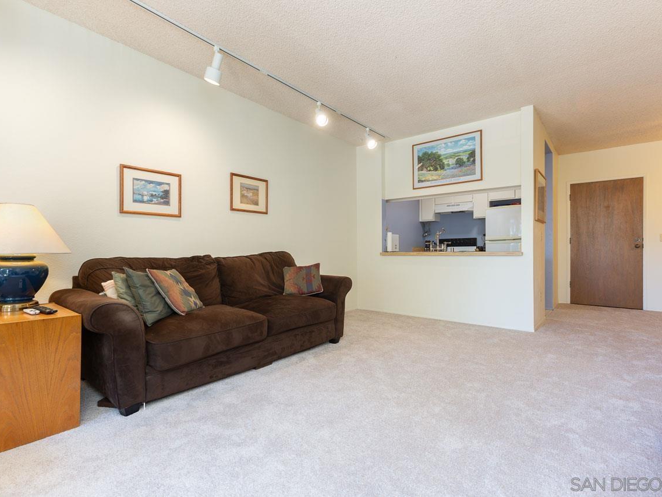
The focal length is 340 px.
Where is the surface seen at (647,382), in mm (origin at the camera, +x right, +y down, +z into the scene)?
(2162, 915, 2251)

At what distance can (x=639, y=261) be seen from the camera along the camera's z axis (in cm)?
504

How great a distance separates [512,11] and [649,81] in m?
2.01

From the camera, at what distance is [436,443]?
62.1 inches

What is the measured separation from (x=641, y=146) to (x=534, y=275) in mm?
3296

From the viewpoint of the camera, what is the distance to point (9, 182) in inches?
87.8

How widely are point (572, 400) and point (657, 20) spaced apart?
8.74 feet

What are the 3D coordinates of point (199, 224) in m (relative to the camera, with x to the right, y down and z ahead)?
(-1.27, -0.24, 3.28)

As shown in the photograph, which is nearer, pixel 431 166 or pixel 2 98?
pixel 2 98

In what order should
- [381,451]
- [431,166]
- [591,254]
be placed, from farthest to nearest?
1. [591,254]
2. [431,166]
3. [381,451]

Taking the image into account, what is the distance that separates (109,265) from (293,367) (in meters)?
1.54

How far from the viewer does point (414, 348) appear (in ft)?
10.2

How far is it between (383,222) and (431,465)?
387cm

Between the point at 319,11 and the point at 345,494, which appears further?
the point at 319,11

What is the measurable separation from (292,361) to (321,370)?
12.8 inches

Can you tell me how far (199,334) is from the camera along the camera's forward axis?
6.91 ft

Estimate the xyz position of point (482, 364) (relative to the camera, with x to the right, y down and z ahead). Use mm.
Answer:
(1203, 919, 2640)

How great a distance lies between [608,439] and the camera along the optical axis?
5.19ft

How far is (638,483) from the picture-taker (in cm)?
128

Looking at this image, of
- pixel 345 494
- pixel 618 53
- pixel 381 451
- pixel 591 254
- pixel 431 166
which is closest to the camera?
pixel 345 494

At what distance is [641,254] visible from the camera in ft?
16.5

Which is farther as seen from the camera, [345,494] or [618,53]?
[618,53]

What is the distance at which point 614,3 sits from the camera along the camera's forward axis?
7.06 feet
